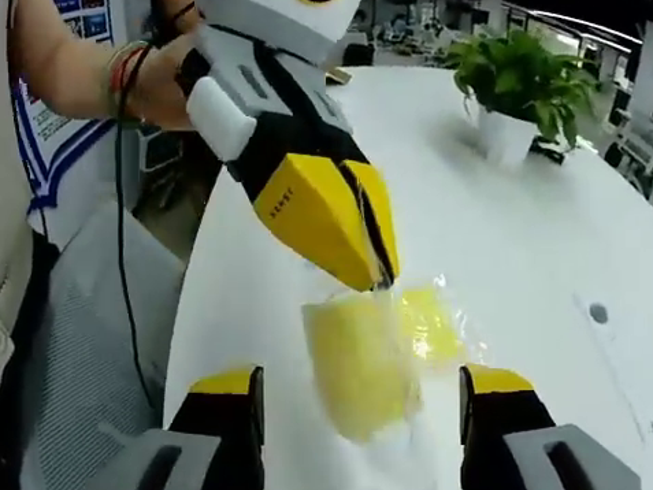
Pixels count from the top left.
depth of the spot at pixel x=156, y=54: 13 cm
depth of the spot at pixel x=347, y=54: 220 cm
depth of the spot at pixel x=394, y=59: 453 cm
depth of the spot at pixel x=431, y=342: 27 cm
depth of the spot at pixel x=579, y=336: 27 cm
